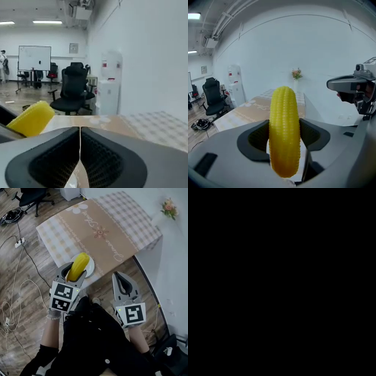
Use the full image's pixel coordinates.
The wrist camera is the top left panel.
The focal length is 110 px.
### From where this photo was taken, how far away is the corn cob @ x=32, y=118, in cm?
19.4 cm or so.

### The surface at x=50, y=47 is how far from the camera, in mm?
It's about 3446 mm away.

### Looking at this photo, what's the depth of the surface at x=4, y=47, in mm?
It's 3892 mm away.

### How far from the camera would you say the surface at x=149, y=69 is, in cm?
I'd estimate 102.7 cm.

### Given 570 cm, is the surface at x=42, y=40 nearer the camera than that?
Yes

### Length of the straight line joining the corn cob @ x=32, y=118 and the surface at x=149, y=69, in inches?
Somewhere around 42.8 in.

